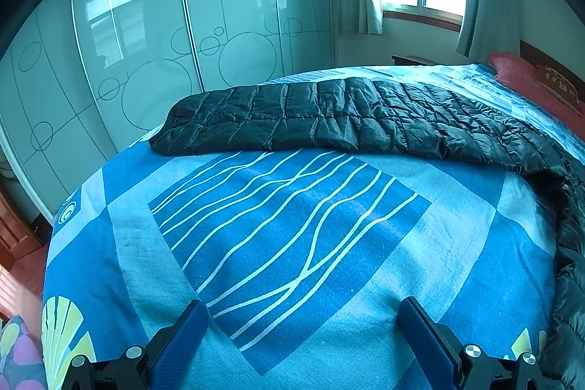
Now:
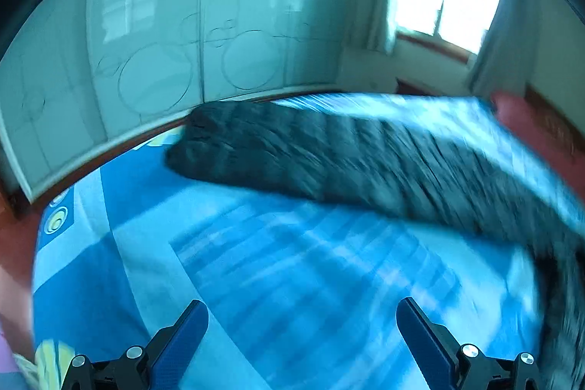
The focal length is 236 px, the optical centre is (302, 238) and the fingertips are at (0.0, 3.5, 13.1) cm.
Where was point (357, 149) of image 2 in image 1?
[315, 103]
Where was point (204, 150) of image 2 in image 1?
[180, 132]
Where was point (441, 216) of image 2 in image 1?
[401, 145]
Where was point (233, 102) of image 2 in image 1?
[208, 92]
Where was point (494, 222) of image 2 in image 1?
[468, 145]
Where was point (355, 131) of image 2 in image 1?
[315, 91]
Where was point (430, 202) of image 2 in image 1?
[387, 133]
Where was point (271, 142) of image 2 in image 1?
[235, 114]
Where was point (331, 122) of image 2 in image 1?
[293, 88]
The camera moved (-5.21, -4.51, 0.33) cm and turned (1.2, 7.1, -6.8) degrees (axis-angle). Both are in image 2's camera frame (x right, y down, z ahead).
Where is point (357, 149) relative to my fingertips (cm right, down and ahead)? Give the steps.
Same point in image 1: (315, 103)
Lens distortion: large, but it has little effect on this depth
Corrected for the turn = (315, 103) rotated by (-1.2, -7.1, 6.8) degrees = (301, 111)
Shift in x = 301 - 357 = -56 px
Pixels from centre = 301 - 302 = -1 px
Depth = (focal length * move right - pixels from centre * move ahead) / shift = (236 * (-5.21) - (-1) * 0.33) / (-56) = (-1229.56 - (-0.33)) / (-56) = -1229.23 / (-56) = 22.0 cm
Right of the camera ~ 5.5 cm
Down from the camera ~ -9.0 cm
Offset = (right, down, depth) - fingertips = (5.5, -9.0, 22.0) - (0.0, 3.5, 13.1) = (5.5, -12.5, 8.9) cm
If I closed now, would that point be between the fingertips? no
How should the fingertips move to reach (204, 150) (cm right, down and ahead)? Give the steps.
Same point in image 1: (180, 132)
Lens distortion: too large to triangulate
Depth ~ 19.3 cm
Right of the camera ~ -9.1 cm
Down from the camera ~ -8.1 cm
Offset = (right, down, depth) - fingertips = (-9.1, -8.1, 19.3) - (0.0, 3.5, 13.1) = (-9.1, -11.6, 6.2) cm
If I closed now, would that point be between the fingertips? no
